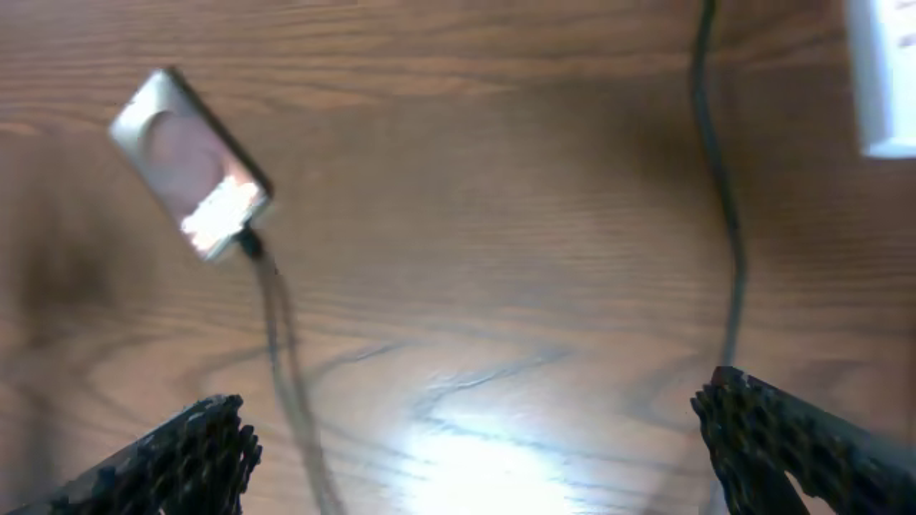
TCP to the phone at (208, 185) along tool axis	283 mm.
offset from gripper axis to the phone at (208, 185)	Left by 197 mm and down by 30 mm.
